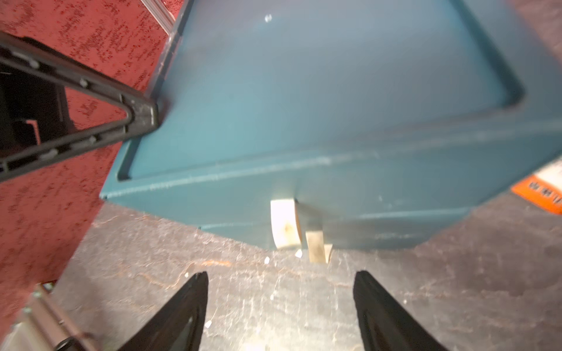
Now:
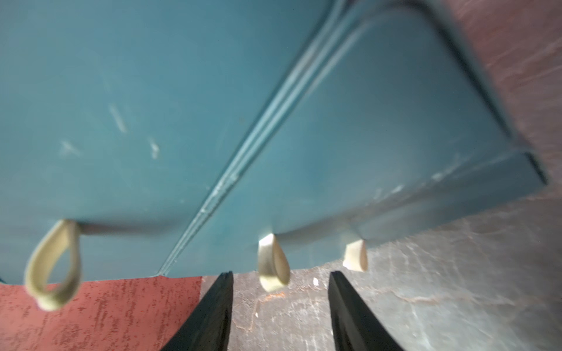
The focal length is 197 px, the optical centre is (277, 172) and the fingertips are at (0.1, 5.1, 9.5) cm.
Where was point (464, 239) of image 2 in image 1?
[372, 259]
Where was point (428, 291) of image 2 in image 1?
[346, 280]
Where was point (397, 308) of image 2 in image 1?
[325, 287]
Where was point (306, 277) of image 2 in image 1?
[259, 255]
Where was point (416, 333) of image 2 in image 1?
[332, 301]
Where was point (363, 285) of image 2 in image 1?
[307, 270]
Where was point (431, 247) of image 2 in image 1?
[356, 258]
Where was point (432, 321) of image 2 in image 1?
[343, 296]
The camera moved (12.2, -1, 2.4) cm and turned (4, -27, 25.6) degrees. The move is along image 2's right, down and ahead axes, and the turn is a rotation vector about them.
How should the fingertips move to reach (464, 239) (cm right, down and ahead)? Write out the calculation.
In image 1: (372, 259)
Lens distortion: small
With the camera's turn undone = (372, 259) rotated by (-4, 27, -25.6) degrees = (603, 221)
Parallax in x = 603 - 464 = 139 px
Pixels from centre = 603 - 277 = 326 px
Depth = (focal length · move right - pixels from centre · move ahead) / parallax = (197 · 12.2 - 326 · 2.4) / 139 = (2403.4 - 782.4) / 139 = 1621 / 139 = 11.7 cm
Right of the camera ≈ 11.1 cm
Down from the camera ≈ 3.8 cm
Offset = (right, down, depth) - fingertips = (11.1, 3.8, 11.7) - (0.1, 5.1, 9.5) = (11.0, -1.3, 2.2) cm
Would closing now pinch that exact spot? no
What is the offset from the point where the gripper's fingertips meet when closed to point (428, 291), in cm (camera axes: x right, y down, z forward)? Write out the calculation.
In image 1: (346, 280)
Lens distortion: small
With the camera's turn undone = (346, 280) rotated by (-4, 27, -25.6) degrees = (565, 265)
Parallax in x = 565 - 428 = 137 px
Pixels from centre = 565 - 277 = 288 px
Depth = (focal length · move right - pixels from centre · move ahead) / parallax = (197 · 12.2 - 288 · 2.4) / 137 = (2403.4 - 691.2) / 137 = 1712.2 / 137 = 12.5 cm
Right of the camera ≈ 9.6 cm
Down from the camera ≈ 7.1 cm
Offset = (right, down, depth) - fingertips = (9.6, 7.1, 12.5) - (0.1, 5.1, 9.5) = (9.5, 2.0, 3.0) cm
Would closing now pinch that exact spot? no
